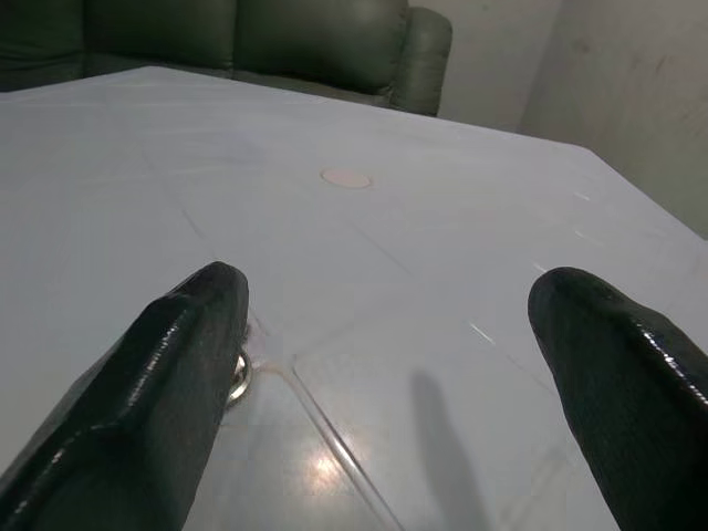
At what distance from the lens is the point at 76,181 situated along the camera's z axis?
0.33 meters

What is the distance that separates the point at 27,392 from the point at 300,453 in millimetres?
105

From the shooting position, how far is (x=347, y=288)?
0.27 meters

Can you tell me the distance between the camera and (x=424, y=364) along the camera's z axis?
22.4 cm

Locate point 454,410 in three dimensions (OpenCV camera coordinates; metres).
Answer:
(0.047, 0.068, 0.199)

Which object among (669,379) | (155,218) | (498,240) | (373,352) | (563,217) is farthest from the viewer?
(563,217)

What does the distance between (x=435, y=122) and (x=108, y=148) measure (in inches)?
20.68

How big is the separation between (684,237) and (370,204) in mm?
344

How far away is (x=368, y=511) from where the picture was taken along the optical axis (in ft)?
0.50

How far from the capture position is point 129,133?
1.486ft

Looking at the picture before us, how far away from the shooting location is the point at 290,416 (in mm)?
182

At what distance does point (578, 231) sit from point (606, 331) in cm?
40.1

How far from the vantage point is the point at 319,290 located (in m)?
0.27

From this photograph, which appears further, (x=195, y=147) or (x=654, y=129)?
(x=654, y=129)

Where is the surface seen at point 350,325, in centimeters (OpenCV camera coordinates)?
(0.1, 3.6, 24.0)

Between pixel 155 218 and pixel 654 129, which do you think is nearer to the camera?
pixel 155 218

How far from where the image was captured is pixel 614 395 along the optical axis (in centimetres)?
7.2

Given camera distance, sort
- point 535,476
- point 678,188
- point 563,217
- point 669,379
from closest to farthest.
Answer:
point 669,379, point 535,476, point 563,217, point 678,188

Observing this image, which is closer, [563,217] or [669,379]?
[669,379]

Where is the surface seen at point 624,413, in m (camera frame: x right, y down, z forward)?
(0.043, 0.024, 0.070)

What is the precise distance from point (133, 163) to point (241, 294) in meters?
0.34

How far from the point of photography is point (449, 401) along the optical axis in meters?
0.20

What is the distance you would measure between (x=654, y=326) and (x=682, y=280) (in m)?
0.38
